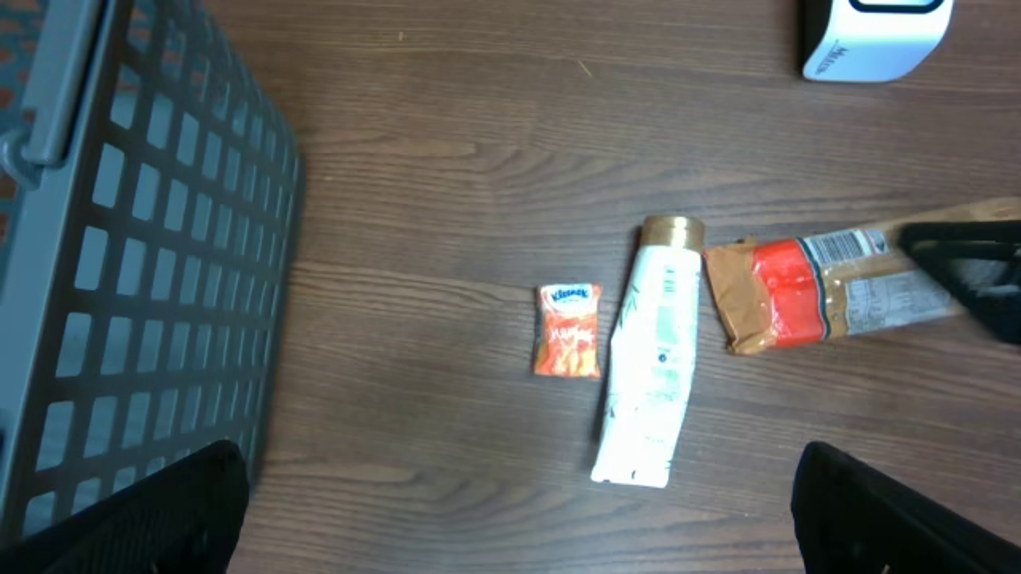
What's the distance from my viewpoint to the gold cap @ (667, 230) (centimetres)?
41.1 centimetres
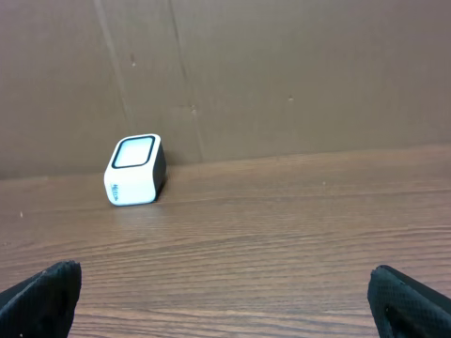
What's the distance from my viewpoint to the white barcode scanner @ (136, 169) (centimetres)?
52.4 centimetres
